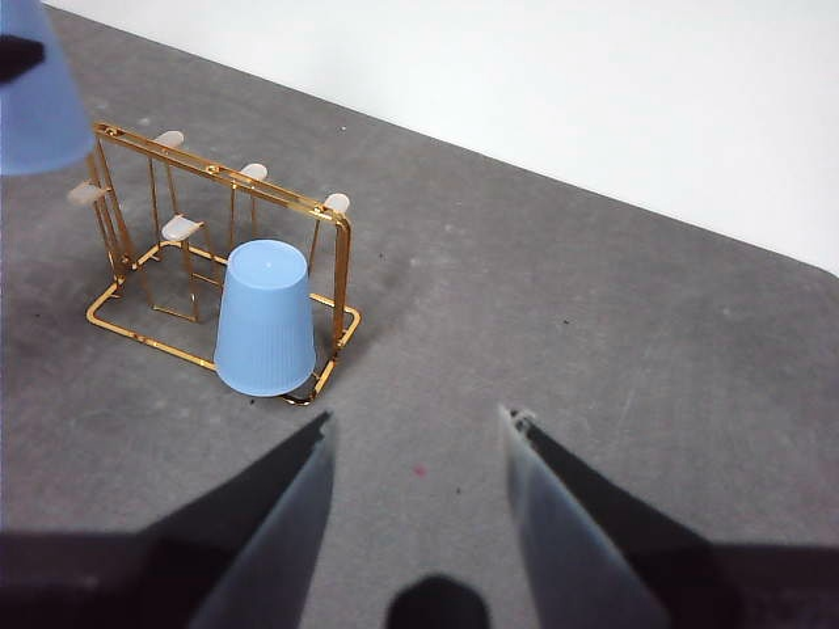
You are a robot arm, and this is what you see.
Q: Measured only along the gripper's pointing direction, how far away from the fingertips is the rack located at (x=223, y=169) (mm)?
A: 354 mm.
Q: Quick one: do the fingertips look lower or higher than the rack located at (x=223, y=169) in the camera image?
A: Lower.
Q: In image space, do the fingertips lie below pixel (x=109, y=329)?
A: Yes.
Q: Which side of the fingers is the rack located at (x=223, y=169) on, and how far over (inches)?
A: 6.2 in left.
